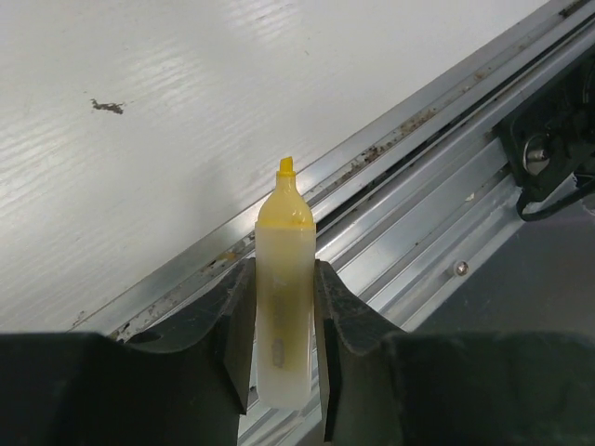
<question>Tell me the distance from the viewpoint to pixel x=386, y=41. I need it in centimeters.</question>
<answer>20.8</answer>
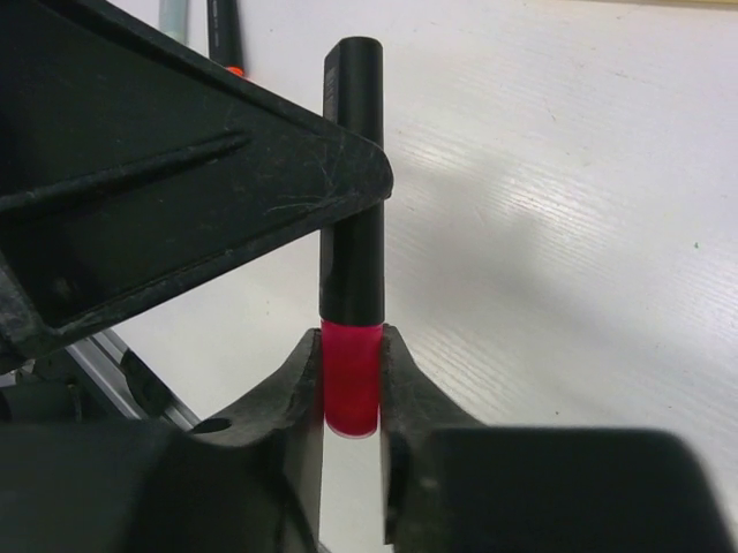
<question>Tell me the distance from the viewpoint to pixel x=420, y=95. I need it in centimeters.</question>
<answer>26.5</answer>
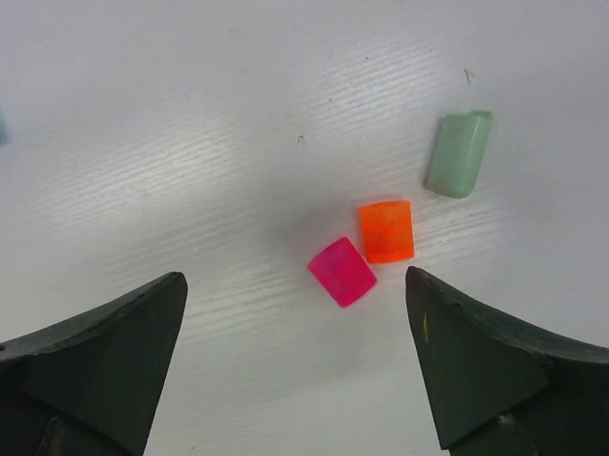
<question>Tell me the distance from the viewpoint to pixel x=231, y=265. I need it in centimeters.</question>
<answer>21.6</answer>
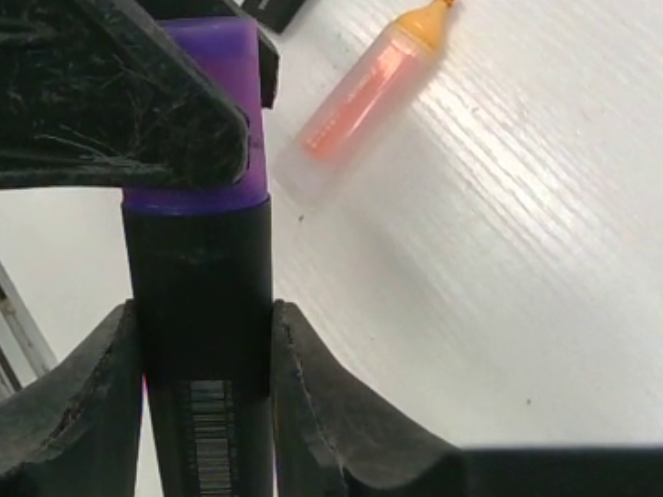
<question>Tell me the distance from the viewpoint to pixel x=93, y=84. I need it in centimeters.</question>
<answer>10.4</answer>
